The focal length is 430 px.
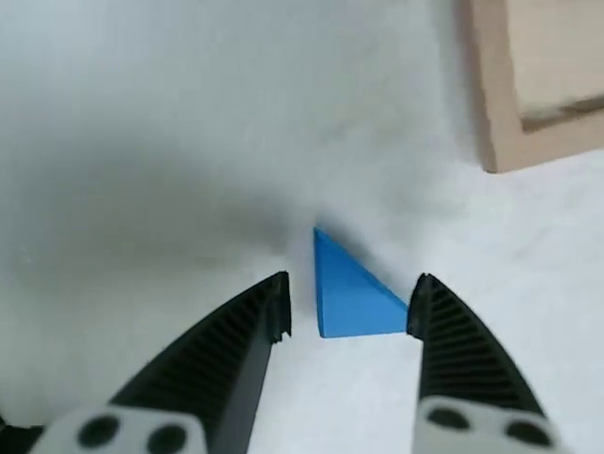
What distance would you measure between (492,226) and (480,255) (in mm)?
10

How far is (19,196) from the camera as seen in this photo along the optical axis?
0.131 m

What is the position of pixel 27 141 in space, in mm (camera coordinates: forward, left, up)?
(128, 80, 25)

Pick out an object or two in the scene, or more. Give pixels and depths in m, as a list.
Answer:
- square wooden tray (492,93): 0.121 m
- desk (140,112): 0.127 m
- small blue triangle (348,292): 0.134 m

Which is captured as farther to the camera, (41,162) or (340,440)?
(340,440)

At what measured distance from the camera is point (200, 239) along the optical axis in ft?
0.445

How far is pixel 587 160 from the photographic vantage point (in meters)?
0.136

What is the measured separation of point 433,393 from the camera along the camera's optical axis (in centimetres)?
8.3

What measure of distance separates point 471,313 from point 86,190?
0.114 metres

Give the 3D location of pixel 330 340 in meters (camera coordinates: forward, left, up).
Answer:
(0.146, -0.010, -0.039)

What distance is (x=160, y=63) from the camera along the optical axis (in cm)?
12.5

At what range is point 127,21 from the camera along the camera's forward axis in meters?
0.122

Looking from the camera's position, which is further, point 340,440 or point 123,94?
point 340,440

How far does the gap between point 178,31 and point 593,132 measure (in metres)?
0.123

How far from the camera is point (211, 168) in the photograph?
0.131 metres

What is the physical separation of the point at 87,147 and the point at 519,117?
0.126 meters

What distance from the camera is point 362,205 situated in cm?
13.5
